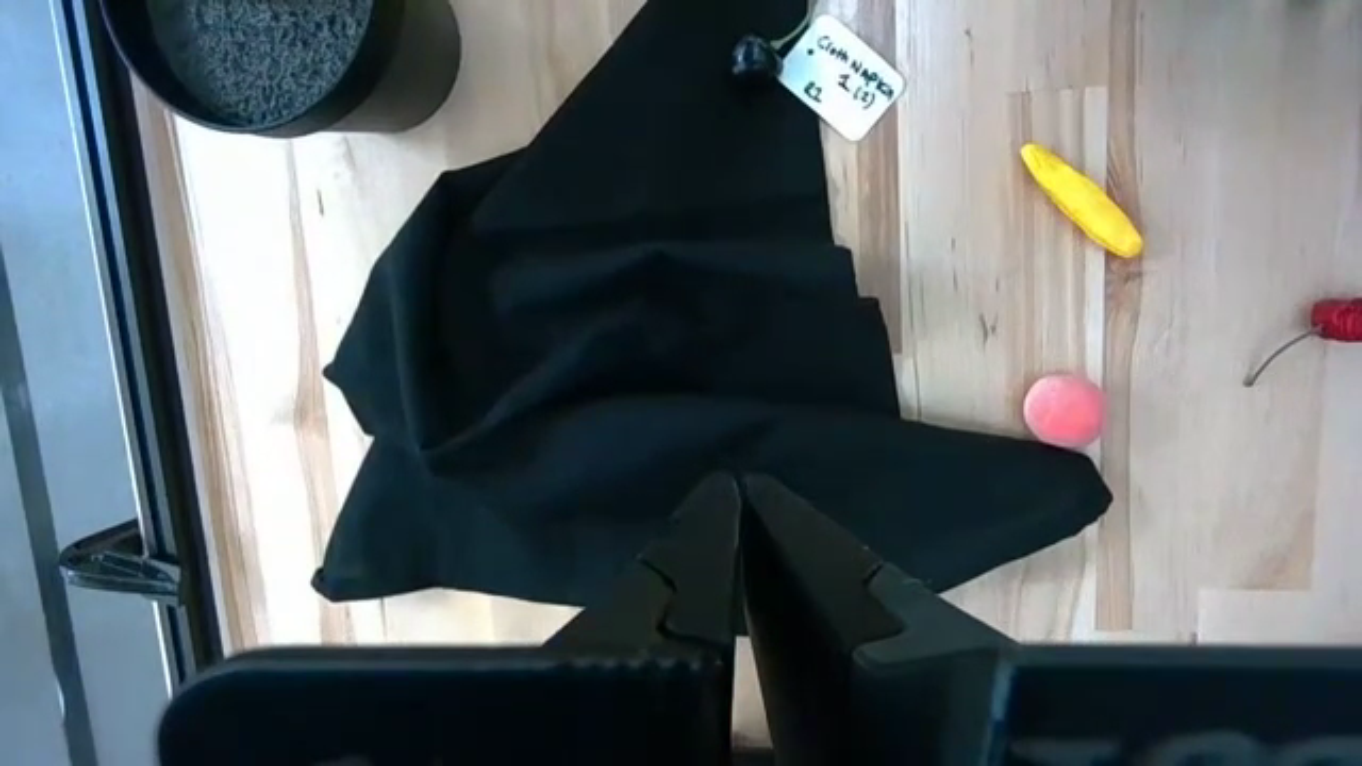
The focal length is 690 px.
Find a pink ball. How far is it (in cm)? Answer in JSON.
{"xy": [1060, 407], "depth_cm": 30.2}
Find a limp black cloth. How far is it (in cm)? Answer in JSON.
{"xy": [618, 341], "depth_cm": 32.2}
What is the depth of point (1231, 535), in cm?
31.3
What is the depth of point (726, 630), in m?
0.061
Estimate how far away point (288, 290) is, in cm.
38.0
